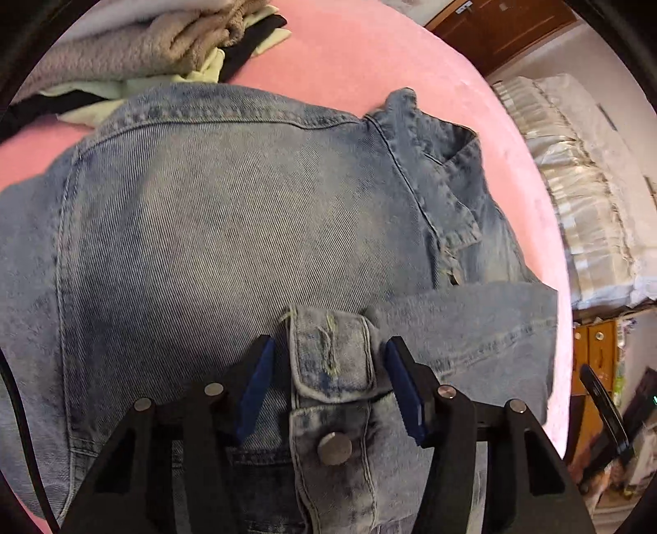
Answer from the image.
the spot at pixel <260, 177> distance from lens: 4.6in
the sleeve cuff near <333, 362> distance from lens: 4.0in
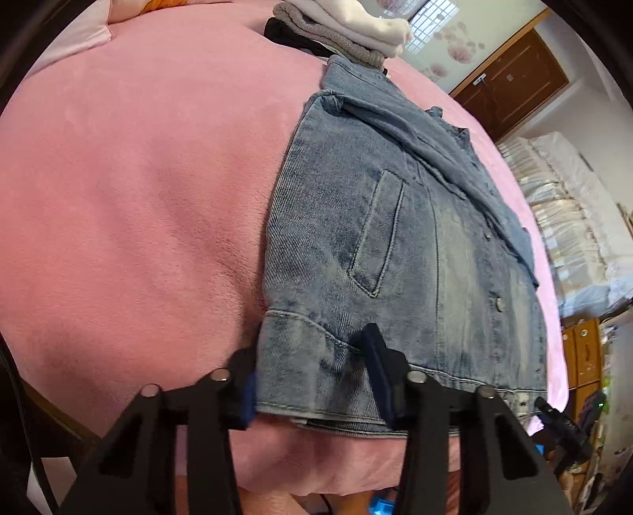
the denim jacket near <395, 246> distance from lens: 6.6in
the pink plush bed near <130, 189> distance from lens: 3.9in
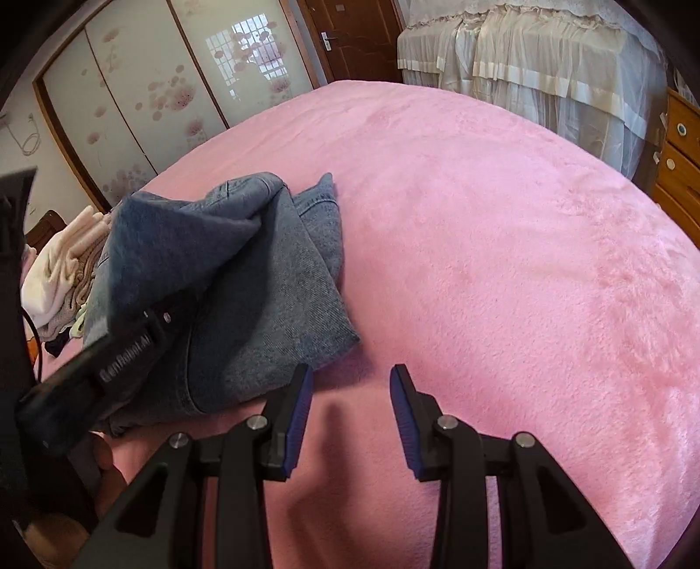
the spot at pixel <206, 391> distance from lens: 5.6in
the bare pink bedspread near <502, 262> distance from lens: 6.0in
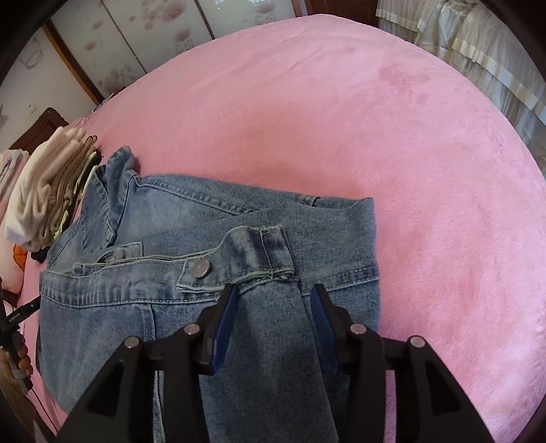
the buttoned cuff near <200, 268> distance from lens: 5.6in
the spot at pixel <211, 104> distance from lens: 10.8in
